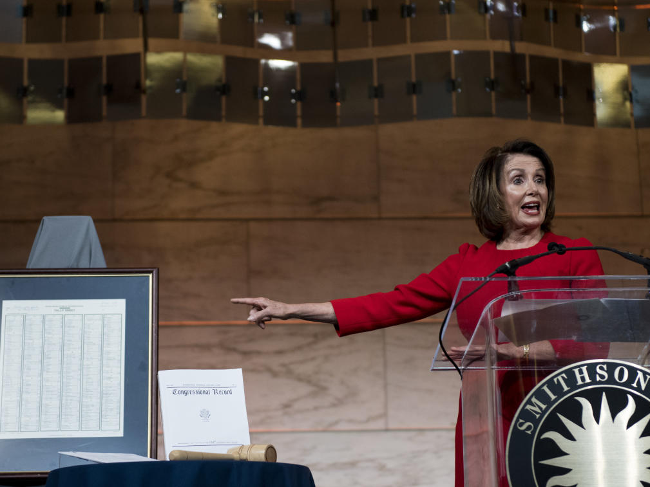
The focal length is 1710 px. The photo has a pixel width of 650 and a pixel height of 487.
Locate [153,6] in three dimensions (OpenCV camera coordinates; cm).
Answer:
(-113, -156, 1125)

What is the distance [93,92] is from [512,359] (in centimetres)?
799

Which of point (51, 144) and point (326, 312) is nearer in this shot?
point (326, 312)

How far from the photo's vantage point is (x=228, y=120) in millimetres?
10966

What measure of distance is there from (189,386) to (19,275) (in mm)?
928

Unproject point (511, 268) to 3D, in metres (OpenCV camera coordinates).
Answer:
(0.39, 0.05, 3.58)

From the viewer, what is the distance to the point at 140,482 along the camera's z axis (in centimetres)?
341

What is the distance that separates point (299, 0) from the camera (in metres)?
11.5

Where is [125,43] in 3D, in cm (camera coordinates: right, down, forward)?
(-129, -130, 1110)

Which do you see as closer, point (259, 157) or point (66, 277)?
point (66, 277)

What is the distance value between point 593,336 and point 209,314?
7236 millimetres

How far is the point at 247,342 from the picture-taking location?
10232mm

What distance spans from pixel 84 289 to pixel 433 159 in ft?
19.7

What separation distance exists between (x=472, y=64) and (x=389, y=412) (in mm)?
2504

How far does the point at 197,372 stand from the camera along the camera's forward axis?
4.42m

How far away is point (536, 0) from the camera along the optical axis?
1147cm

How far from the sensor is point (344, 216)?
10.7 m

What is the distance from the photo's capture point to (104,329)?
4966 mm

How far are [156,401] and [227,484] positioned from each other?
1333 millimetres

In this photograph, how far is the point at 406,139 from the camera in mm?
10940

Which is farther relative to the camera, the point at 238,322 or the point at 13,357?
the point at 238,322
